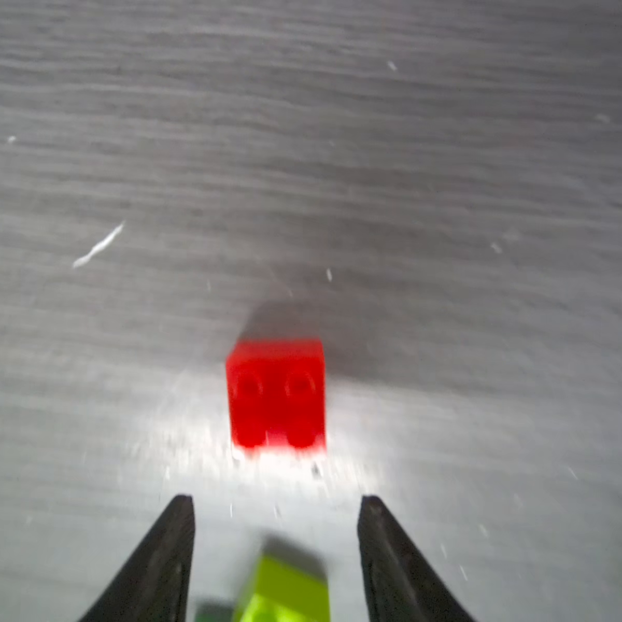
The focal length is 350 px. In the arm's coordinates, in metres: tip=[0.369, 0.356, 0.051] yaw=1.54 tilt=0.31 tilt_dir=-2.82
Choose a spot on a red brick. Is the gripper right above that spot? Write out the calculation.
Red brick: pixel (276, 395)
Spot straight below the gripper: (300, 433)
Offset right in the image ≈ -0.007 m
Offset up in the image ≈ 0.023 m
Image right, in the arm's axes = (cos(yaw), sin(yaw)) = (cos(1.54), sin(1.54)) = (0.031, 1.000)
Image up, in the arm's axes = (-sin(yaw), cos(yaw)) = (-1.000, 0.031)
Move = offset right × image right + offset up × image up = -0.007 × (0.031, 1.000) + 0.023 × (-1.000, 0.031) = (-0.023, -0.006) m
Target = tip + move = (0.369, 0.356) + (-0.023, -0.006) = (0.346, 0.350) m
Length of the move = √((-0.023)² + (-0.006)²) = 0.024 m
Lined up (within 0.02 m)? 0.024 ≥ 0.02, so no
